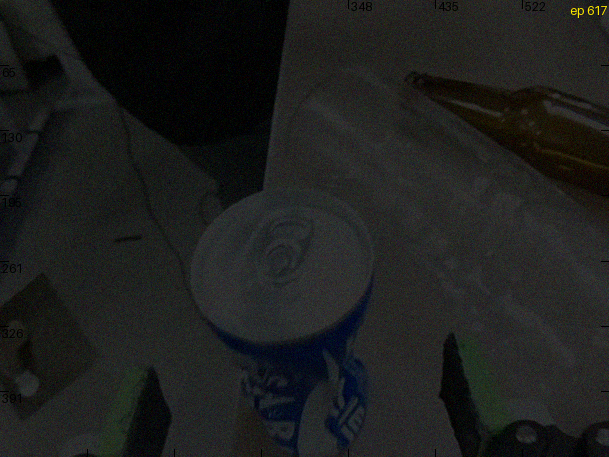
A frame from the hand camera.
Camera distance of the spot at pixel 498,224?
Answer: about 21.4 centimetres
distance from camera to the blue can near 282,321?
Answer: about 13.3 centimetres
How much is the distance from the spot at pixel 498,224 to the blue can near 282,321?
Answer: about 12.4 centimetres
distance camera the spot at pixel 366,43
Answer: about 42.1 centimetres
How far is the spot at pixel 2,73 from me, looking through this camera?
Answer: about 196.7 centimetres
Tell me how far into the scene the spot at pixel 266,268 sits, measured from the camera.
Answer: about 14.3 centimetres
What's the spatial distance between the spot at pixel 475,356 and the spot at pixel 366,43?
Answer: about 35.1 centimetres
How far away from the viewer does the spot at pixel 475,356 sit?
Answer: about 12.6 centimetres
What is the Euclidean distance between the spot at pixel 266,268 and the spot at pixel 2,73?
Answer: about 237.1 centimetres
